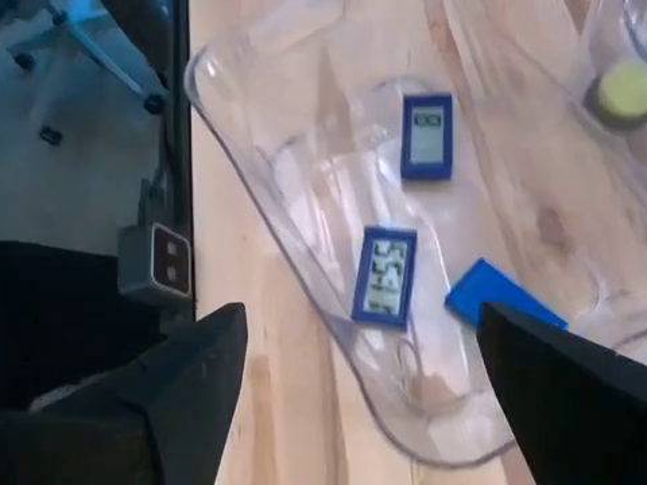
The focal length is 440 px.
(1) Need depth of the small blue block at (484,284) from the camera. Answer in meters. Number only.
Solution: 0.26
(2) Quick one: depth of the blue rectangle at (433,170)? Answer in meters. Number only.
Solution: 0.30
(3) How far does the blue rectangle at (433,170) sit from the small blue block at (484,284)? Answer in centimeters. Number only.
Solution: 9
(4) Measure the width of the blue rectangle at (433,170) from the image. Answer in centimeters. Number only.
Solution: 3
